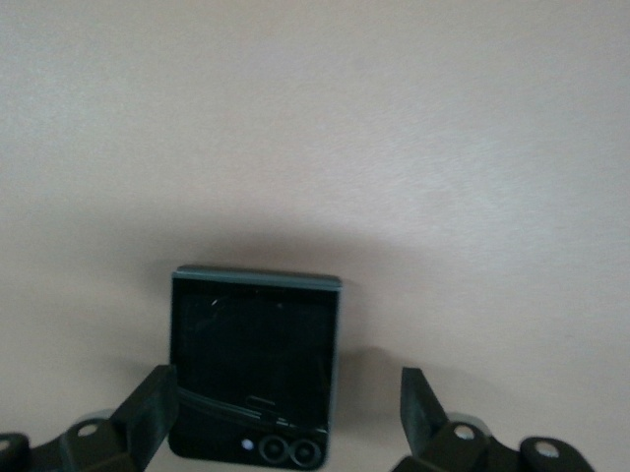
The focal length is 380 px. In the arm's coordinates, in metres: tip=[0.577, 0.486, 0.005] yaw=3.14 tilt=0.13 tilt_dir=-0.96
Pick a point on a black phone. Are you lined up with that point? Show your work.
Black phone: at (254, 331)
Going straight down, the gripper lands at: (292, 376)
Offset right in the image ≈ -0.013 m
Offset up in the image ≈ 0.022 m
Image right, in the arm's axes = (cos(yaw), sin(yaw)) = (cos(3.14), sin(3.14)) = (-1.000, 0.002)
Image up, in the arm's axes = (-sin(yaw), cos(yaw)) = (-0.002, -1.000)
Move = offset right * image right + offset up * image up = -0.013 * (-1.000, 0.002) + 0.022 * (-0.002, -1.000) = (0.013, -0.022) m
Target = tip + move = (0.577, 0.486) + (0.013, -0.022) = (0.590, 0.464) m
Distance to move = sqrt(0.013^2 + (-0.022)^2) = 0.026 m
Lined up (within 0.02 m)? 0.026 >= 0.02, so no
